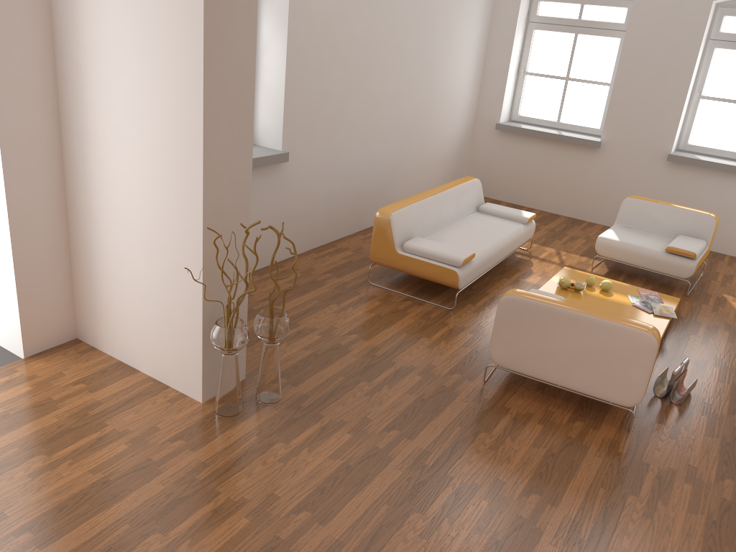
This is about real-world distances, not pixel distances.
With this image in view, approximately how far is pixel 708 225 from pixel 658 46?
2.27m

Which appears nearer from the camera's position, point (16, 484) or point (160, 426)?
point (16, 484)

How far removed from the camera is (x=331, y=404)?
3.68m

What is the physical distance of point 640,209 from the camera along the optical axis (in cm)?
652

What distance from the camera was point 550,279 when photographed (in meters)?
5.51

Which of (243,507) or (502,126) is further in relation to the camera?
(502,126)

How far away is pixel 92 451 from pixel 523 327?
7.99ft

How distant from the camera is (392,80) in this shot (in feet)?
21.2

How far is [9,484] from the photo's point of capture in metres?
2.84

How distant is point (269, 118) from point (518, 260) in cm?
282

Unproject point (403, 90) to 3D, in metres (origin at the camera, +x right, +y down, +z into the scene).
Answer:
(0.37, -1.95, 6.69)

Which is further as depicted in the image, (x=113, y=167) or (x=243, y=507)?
(x=113, y=167)

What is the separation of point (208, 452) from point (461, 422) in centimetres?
141

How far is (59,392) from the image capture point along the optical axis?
3519 mm

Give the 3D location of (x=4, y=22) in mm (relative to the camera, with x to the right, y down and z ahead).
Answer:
(-1816, -1266, 3185)

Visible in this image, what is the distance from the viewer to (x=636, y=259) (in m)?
6.04

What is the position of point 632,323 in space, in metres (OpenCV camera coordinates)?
(1.47, 0.26, 3.54)

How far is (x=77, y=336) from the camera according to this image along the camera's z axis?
13.4ft

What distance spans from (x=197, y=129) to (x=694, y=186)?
6247mm

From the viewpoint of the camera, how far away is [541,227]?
757 cm

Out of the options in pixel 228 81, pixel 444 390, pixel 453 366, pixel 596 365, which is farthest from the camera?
pixel 453 366

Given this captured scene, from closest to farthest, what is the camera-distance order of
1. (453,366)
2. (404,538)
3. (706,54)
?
(404,538)
(453,366)
(706,54)

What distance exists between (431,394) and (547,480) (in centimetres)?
89
